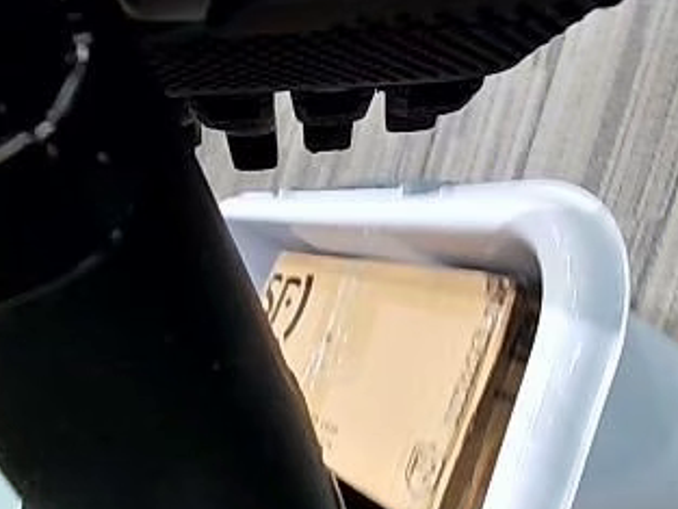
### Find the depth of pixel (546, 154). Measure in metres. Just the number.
0.952

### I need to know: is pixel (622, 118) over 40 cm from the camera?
Yes.

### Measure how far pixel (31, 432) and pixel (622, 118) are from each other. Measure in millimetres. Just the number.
912

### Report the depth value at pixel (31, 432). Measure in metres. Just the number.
0.062

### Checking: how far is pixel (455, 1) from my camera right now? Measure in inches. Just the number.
2.3

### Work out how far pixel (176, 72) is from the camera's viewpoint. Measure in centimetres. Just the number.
7.5

